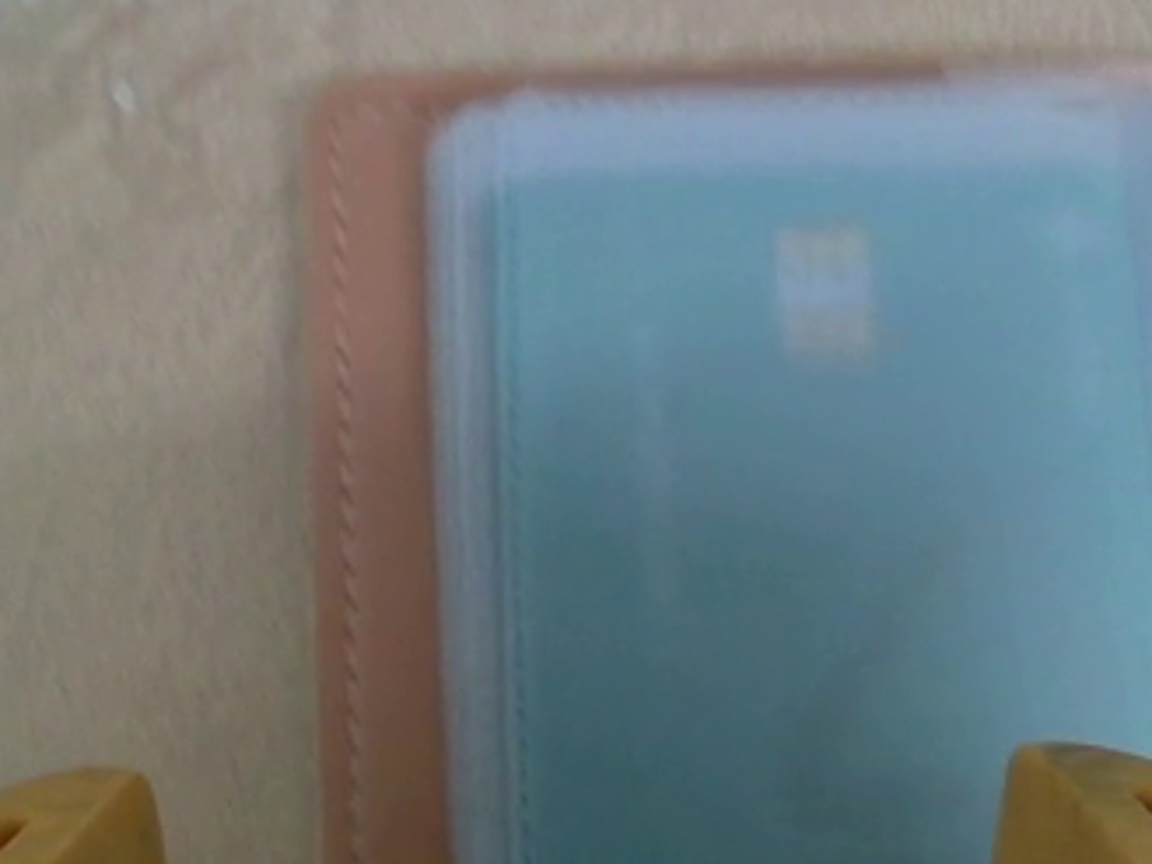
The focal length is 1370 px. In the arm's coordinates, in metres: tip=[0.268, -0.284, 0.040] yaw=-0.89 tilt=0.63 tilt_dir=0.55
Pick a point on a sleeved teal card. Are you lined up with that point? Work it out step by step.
Sleeved teal card: pixel (835, 645)
Spot straight below the gripper: (550, 780)
Gap right in the image ≈ 0.023 m
Gap up in the image ≈ 0.011 m
Image right, in the arm's axes = (cos(yaw), sin(yaw)) = (cos(-0.89), sin(-0.89)) = (0.629, -0.777)
Image up, in the arm's axes = (-sin(yaw), cos(yaw)) = (0.777, 0.629)
Move = gap right × image right + gap up × image up = 0.023 × (0.629, -0.777) + 0.011 × (0.777, 0.629) = (0.023, -0.011) m
New position = tip + move = (0.268, -0.284) + (0.023, -0.011) = (0.291, -0.295) m
Length of the move = √(0.023² + (-0.011)²) = 0.025 m
Lined up (within 0.02 m)? 0.025 ≥ 0.02, so no
